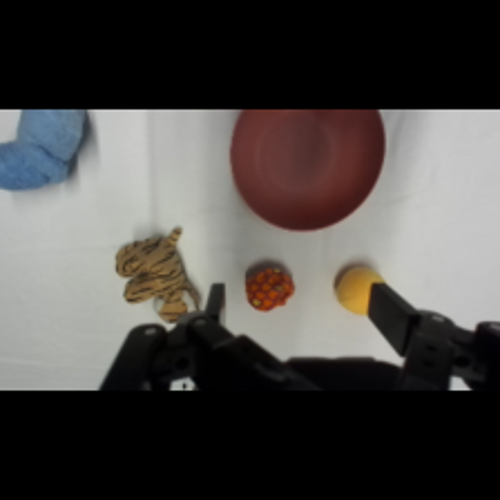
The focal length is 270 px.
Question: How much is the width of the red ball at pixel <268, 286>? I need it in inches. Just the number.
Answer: 2.6

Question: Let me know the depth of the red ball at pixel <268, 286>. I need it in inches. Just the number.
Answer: 14.8

